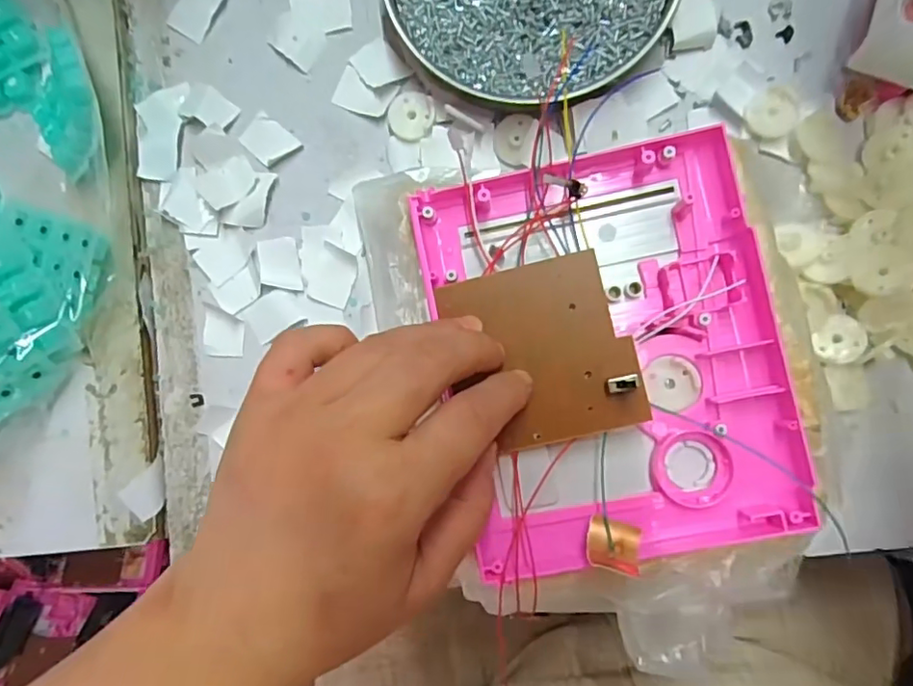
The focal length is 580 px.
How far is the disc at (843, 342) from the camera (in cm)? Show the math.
Opposite edges: (811, 339), (868, 339)
True span ≈ 2.6 cm
Span in pixels = 868 − 811 = 57 px
Depth = focal length × true span / span in pixels = 580 × 2.6 / 57 = 26.5 cm
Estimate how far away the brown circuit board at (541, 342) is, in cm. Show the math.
Opposite edges: (438, 317), (600, 276)
True span ≈ 6.8 cm
Span in pixels = √((600 − 438)² + (317 − 276)²) = 167 px
Depth = focal length × true span / span in pixels = 580 × 6.8 / 167 = 23.6 cm
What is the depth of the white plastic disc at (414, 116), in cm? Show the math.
Opposite edges: (410, 91), (411, 142)
True span ≈ 2.5 cm
Span in pixels = √((411 − 410)² + (142 − 91)²) = 51 px
Depth = focal length × true span / span in pixels = 580 × 2.5 / 51 = 28.4 cm
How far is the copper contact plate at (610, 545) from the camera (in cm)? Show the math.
Opposite edges: (593, 515), (638, 574)
True span ≈ 2.9 cm
Span in pixels = √((638 − 593)² + (574 − 515)²) = 74 px
Depth = focal length × true span / span in pixels = 580 × 2.9 / 74 = 22.7 cm
